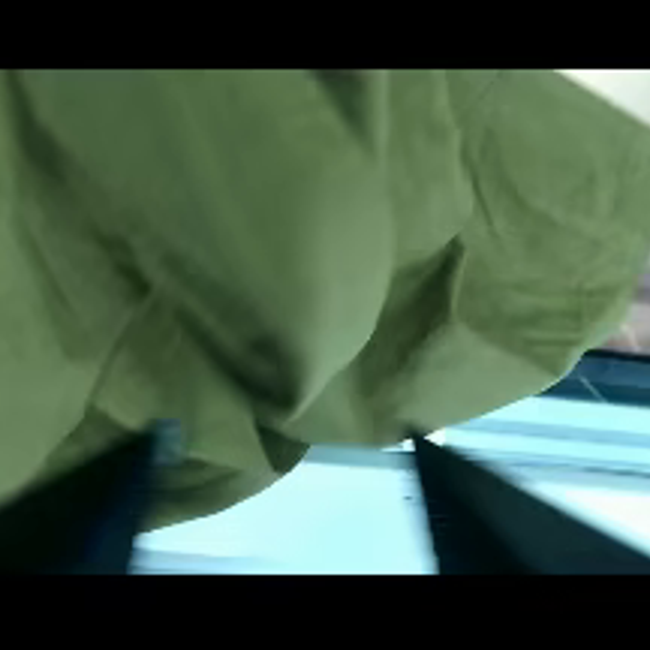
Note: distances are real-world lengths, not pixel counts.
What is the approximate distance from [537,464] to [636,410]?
5.2cm

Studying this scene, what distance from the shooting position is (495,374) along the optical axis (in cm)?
30.8

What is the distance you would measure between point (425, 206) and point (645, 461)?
0.187m

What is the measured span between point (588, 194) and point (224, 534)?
0.225 m

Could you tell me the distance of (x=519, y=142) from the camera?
27.7cm

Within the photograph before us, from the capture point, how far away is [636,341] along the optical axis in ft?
1.061

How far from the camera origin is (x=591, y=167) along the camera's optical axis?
28.3 centimetres

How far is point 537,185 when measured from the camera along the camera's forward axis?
0.282m

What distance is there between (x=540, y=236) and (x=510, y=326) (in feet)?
0.130

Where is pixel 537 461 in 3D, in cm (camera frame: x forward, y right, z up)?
(34.3, 10.4, -6.7)

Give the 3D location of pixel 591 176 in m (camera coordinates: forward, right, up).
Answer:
(0.283, 0.105, 0.058)

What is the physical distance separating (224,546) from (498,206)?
0.673 feet

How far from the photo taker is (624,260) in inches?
11.50

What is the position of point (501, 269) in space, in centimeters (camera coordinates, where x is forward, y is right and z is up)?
(29.0, 7.2, 2.3)

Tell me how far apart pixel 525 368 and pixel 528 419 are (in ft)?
0.131

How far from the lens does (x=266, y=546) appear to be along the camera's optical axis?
343 millimetres

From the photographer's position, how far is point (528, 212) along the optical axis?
0.931 ft

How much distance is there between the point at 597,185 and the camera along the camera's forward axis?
28.4cm
